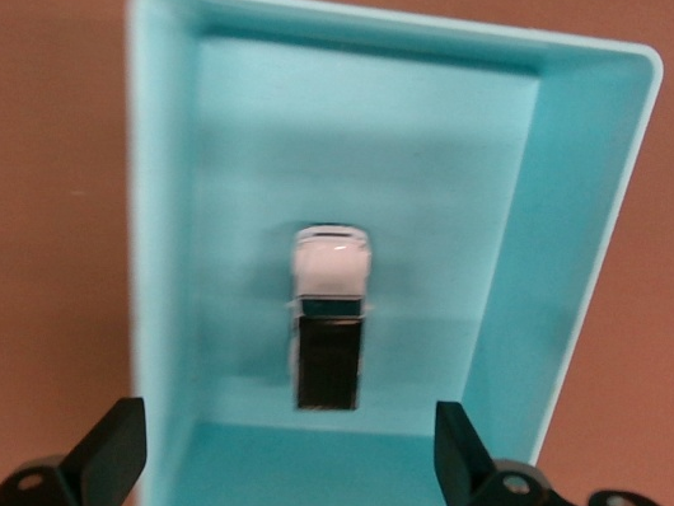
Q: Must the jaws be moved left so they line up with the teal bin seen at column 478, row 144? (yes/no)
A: no
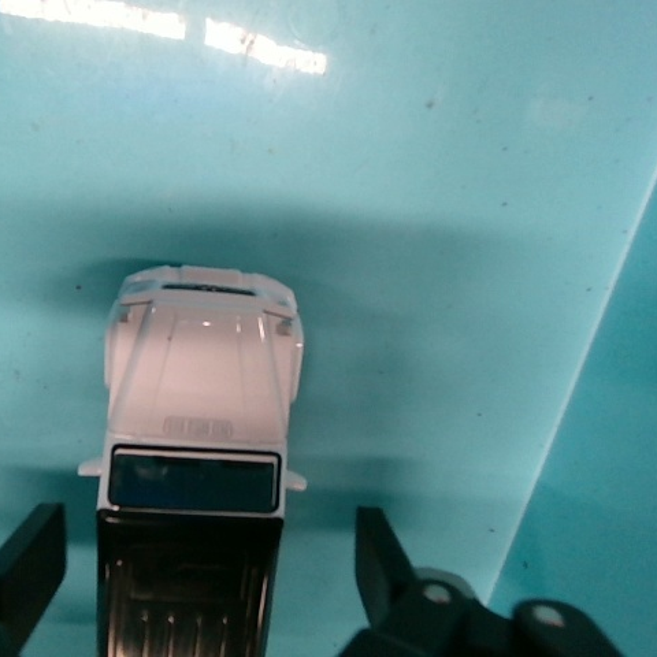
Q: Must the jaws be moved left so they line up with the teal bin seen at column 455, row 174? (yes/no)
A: no
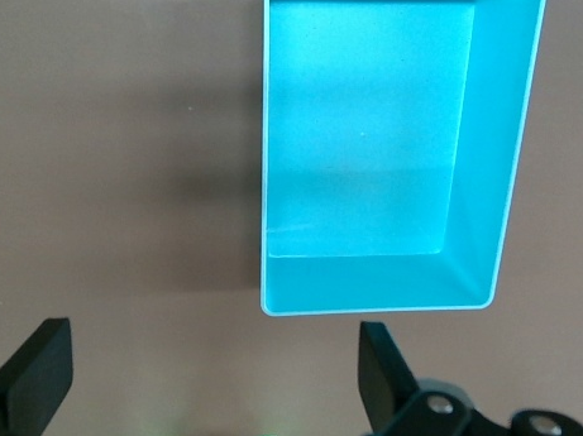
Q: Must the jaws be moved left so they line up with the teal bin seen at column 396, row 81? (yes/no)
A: no
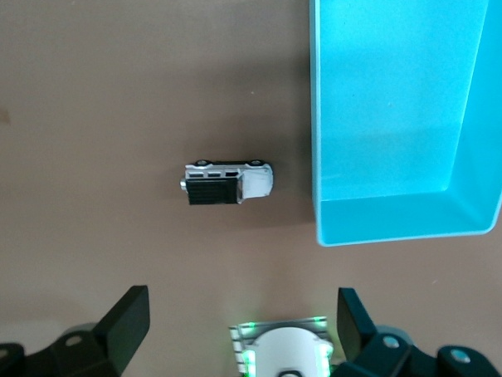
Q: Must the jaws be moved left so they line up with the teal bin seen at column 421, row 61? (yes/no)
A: no
